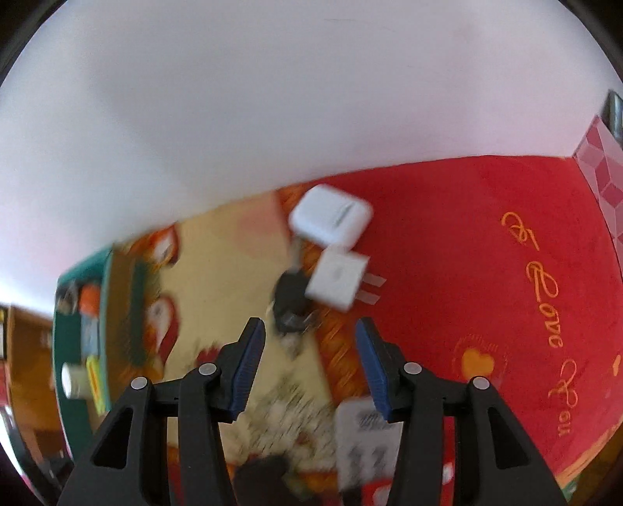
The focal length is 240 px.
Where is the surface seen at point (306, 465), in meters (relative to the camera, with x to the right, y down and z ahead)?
(-0.004, 0.146, 0.126)

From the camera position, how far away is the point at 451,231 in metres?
0.163

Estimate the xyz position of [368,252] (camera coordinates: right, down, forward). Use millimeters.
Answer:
(42, -7, 172)

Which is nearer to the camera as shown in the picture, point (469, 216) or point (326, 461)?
point (326, 461)

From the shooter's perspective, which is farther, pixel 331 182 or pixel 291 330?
pixel 331 182

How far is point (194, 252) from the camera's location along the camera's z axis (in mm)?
208

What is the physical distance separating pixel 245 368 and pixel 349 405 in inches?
3.18

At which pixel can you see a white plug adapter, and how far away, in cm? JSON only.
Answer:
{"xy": [339, 280], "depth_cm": 15.1}

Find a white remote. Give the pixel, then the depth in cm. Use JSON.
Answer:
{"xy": [365, 439], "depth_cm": 11.5}

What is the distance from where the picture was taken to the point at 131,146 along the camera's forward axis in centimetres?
13.0

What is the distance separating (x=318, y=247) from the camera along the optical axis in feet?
0.598

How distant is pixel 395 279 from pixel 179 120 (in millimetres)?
190

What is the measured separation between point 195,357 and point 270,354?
2.72 inches

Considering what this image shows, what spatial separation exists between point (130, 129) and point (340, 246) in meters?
0.180

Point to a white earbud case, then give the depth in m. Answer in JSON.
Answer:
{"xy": [331, 216], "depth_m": 0.167}

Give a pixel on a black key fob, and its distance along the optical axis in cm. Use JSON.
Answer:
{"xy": [290, 296], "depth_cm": 16.3}

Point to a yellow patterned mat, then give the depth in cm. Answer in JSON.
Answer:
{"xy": [234, 280], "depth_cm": 18.8}

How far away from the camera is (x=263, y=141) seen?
0.161 metres

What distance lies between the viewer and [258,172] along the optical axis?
0.190 metres

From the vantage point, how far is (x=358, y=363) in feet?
0.482

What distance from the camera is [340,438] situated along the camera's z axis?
4.71 inches
